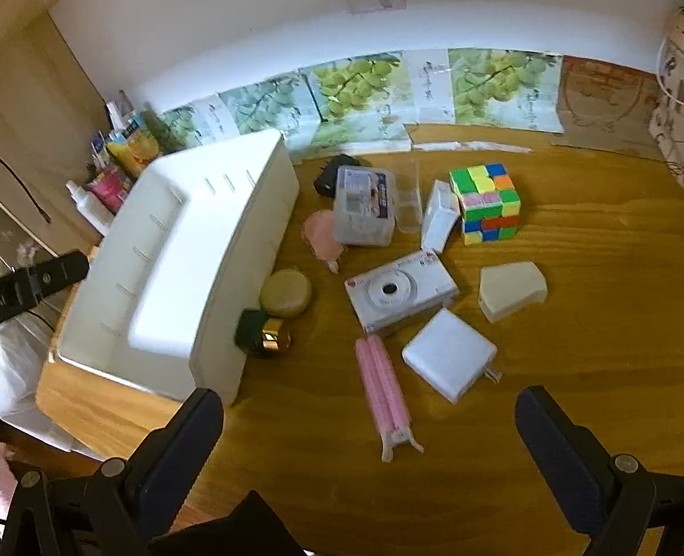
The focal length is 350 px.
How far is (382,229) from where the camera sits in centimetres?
34.9

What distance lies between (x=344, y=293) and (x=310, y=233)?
81mm

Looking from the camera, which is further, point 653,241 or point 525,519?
point 653,241

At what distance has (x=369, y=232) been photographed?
35.1 centimetres

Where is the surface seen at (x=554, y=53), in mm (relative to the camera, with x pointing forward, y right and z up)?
(330, 271, 302)

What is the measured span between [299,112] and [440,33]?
0.843ft

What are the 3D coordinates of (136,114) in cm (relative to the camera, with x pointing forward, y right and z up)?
(52.6, -39.1, 30.7)

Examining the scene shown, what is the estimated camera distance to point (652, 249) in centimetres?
26.9

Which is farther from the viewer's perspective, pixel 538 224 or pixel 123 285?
pixel 123 285

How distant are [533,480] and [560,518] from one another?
4.4 centimetres

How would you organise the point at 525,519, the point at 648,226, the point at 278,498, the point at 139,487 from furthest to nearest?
the point at 648,226 → the point at 278,498 → the point at 525,519 → the point at 139,487

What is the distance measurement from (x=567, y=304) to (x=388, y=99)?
1.261 feet

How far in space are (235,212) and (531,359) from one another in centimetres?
40.3

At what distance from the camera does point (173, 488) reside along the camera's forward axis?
70 millimetres

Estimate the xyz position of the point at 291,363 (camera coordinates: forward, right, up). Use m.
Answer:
(0.325, -0.048, -0.081)

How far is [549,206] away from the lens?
33.5cm

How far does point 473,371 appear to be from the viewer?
24.5 cm

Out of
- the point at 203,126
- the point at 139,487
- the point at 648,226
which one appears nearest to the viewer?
the point at 139,487

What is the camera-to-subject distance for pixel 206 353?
0.27 m

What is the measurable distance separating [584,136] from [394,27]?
0.30 m

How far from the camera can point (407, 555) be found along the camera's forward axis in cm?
20.7

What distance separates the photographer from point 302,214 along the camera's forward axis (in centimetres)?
42.8

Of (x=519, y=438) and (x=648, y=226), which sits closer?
(x=519, y=438)
